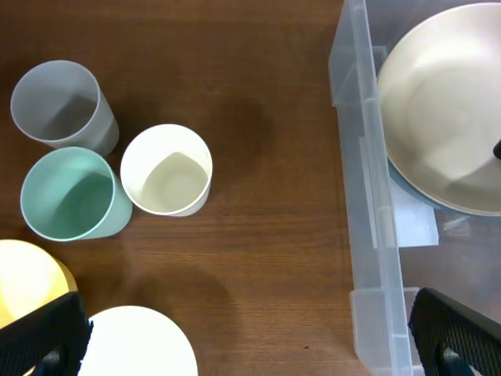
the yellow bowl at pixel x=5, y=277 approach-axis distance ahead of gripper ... 186 millimeters
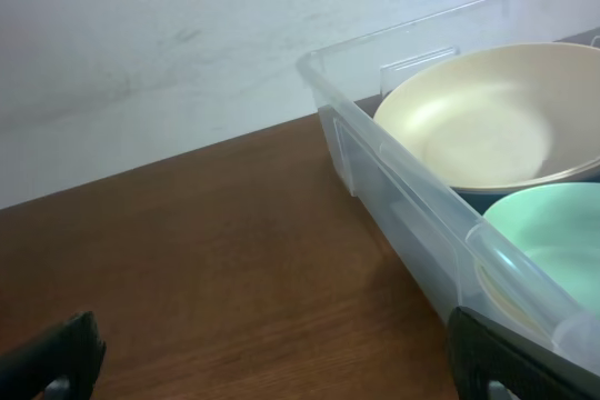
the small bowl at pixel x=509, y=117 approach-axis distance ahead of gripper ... 294 millimeters
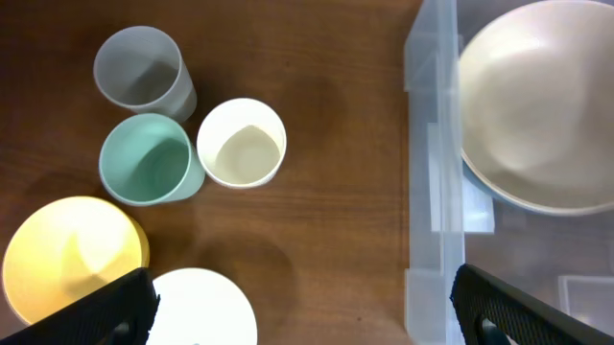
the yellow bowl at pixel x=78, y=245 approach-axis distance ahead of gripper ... 183 millimeters
